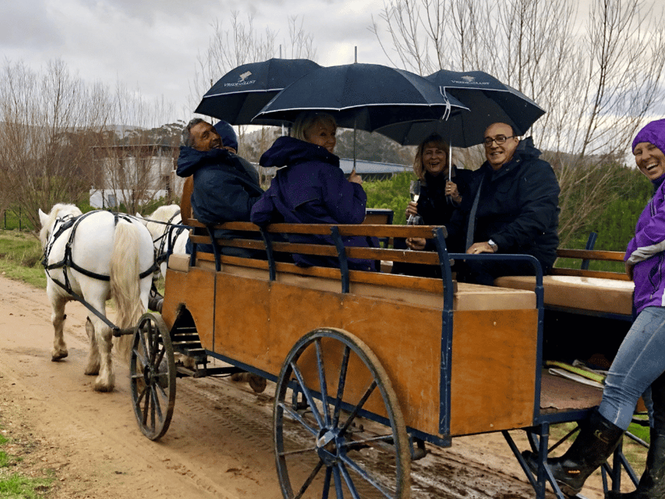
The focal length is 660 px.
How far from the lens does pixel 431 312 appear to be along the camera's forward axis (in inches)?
106

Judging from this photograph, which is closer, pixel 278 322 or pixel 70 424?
pixel 278 322

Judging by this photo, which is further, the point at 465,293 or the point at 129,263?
the point at 129,263

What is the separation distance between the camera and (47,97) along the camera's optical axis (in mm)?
17985

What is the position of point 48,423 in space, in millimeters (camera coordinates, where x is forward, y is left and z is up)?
(5084, 2281, -1395)

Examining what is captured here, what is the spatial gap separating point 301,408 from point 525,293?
207 centimetres

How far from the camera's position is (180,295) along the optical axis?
4743 mm

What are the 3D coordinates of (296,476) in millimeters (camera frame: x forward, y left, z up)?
(4192, 234, -1451)

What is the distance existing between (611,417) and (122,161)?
16.1 m

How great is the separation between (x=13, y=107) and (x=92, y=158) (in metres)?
2.91

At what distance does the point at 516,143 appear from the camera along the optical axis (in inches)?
166

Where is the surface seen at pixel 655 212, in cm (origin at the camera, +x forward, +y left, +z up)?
(301, -140, 16)

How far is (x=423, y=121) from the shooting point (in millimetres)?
5060

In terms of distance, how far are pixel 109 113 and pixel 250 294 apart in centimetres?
1627

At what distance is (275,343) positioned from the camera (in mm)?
3675

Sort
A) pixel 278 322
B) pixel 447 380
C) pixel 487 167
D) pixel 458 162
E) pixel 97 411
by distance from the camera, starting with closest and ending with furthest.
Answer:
1. pixel 447 380
2. pixel 278 322
3. pixel 487 167
4. pixel 97 411
5. pixel 458 162

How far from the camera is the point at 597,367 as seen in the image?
152 inches

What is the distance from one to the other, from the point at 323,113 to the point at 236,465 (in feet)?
7.86

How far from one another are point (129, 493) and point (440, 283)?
245cm

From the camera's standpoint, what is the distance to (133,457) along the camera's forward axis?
4.45 meters

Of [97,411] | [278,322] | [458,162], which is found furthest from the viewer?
[458,162]

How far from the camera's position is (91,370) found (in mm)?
6628

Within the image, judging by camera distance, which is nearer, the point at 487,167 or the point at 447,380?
the point at 447,380
